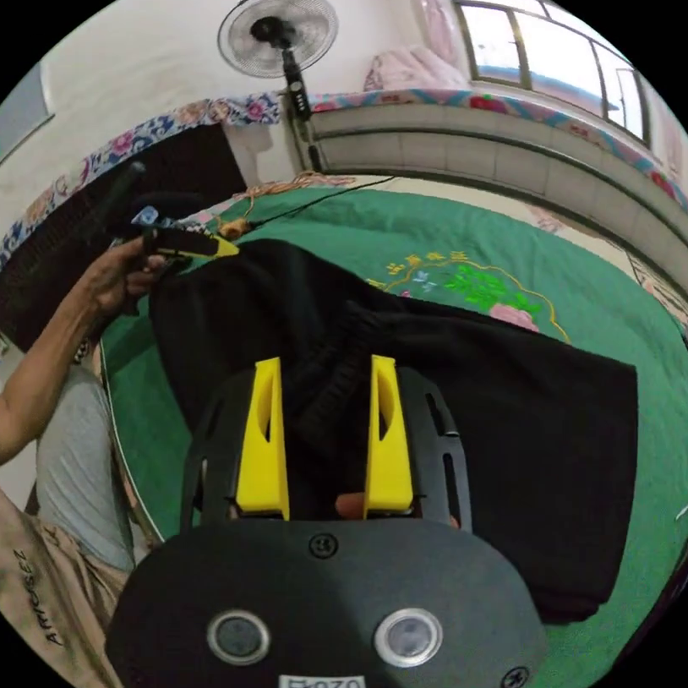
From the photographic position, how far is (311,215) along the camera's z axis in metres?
0.68

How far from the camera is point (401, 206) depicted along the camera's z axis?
23.39 inches

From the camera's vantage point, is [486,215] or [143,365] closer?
[143,365]

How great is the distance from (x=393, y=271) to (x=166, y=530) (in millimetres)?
529

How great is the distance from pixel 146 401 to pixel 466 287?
1.886 feet

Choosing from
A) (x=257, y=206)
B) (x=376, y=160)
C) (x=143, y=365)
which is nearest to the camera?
(x=143, y=365)

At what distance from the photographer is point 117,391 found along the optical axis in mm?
332

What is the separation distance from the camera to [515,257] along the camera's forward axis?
0.40 m

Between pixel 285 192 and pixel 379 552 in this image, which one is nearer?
pixel 379 552

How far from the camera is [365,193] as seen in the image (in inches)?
27.68

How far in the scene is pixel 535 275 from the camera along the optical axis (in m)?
0.36

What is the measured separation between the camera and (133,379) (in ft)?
1.14

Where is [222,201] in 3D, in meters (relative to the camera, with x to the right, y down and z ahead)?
(-0.717, -0.883, 1.191)

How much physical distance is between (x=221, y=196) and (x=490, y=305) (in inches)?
59.96

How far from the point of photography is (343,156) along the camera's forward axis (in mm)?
1364

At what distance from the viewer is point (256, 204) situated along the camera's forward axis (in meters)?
0.86

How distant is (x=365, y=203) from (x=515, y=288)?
489mm

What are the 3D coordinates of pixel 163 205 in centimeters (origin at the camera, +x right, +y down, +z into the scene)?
(-53.3, -43.4, 52.3)

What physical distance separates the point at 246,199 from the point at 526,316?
1.19 meters

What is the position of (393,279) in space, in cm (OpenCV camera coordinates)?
(8.8, -11.5, 41.0)

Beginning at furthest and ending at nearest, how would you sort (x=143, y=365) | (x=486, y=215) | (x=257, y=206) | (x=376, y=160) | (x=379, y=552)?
(x=376, y=160)
(x=257, y=206)
(x=486, y=215)
(x=143, y=365)
(x=379, y=552)

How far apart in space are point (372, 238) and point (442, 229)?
6.54 inches

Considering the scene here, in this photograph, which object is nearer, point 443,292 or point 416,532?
point 416,532
